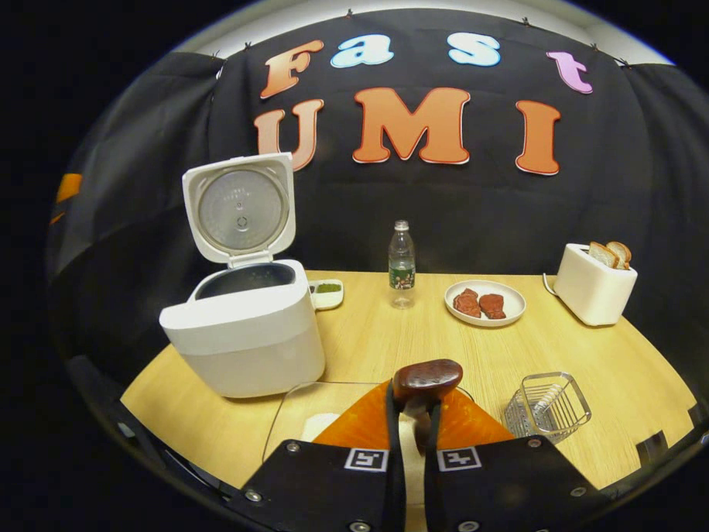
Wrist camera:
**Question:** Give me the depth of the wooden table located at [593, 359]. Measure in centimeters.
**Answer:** 25.6

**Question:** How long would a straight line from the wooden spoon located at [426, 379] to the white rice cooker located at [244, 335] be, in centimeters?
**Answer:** 23.4

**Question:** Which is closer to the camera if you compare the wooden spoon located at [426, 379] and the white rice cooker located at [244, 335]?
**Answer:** wooden spoon

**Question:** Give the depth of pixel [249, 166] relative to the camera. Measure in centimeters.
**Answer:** 41.7

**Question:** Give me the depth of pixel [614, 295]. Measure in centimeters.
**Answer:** 29.1

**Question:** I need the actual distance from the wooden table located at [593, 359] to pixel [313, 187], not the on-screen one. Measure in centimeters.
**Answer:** 96.4

